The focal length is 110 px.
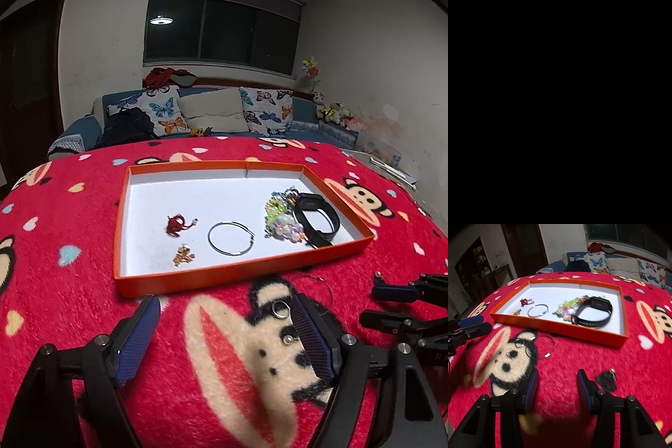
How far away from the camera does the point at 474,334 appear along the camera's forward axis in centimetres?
10.8

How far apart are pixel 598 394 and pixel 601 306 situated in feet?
0.594

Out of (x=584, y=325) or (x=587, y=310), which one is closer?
(x=584, y=325)

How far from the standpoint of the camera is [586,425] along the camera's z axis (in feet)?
0.268

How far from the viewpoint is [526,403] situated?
67 mm

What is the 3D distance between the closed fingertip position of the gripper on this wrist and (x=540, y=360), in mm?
37

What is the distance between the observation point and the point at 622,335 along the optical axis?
125 mm

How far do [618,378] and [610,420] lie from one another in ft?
0.282

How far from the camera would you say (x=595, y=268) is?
1.297 m

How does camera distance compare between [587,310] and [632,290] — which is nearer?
[587,310]

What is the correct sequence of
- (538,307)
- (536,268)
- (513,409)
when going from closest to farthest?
(513,409) < (538,307) < (536,268)

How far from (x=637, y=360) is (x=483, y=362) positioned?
268mm

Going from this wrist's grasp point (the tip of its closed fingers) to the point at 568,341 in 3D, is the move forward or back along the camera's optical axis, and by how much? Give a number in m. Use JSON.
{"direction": "forward", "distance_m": 0.042}

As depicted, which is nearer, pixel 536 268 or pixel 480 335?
pixel 480 335

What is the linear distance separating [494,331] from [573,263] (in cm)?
153.8

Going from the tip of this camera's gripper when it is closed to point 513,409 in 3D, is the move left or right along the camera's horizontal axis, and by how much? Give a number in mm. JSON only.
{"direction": "left", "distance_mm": 29}

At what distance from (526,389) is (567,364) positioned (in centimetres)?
7.3

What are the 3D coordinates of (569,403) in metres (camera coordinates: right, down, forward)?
(0.012, 0.077, 0.103)

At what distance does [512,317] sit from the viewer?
0.635ft

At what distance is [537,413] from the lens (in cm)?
9.8

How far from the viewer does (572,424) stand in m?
0.085

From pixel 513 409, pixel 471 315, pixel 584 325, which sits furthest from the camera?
pixel 471 315

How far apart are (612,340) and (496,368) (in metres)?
0.187

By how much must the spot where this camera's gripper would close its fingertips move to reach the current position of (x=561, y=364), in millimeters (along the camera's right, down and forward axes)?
(4, -6, 15)

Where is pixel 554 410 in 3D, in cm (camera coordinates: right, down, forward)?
(-0.6, 8.5, 9.9)

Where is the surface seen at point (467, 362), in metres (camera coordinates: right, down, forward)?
(-0.212, 0.057, 0.168)

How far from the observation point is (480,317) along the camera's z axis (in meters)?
0.177
